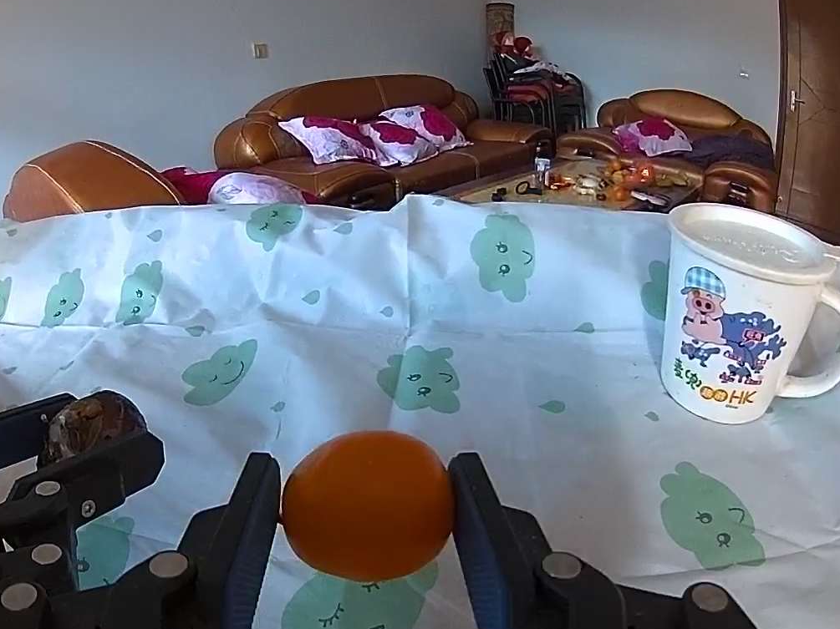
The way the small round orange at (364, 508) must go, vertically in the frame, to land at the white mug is up.
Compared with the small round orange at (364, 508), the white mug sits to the right in the photo.
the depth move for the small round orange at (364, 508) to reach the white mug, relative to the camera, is farther
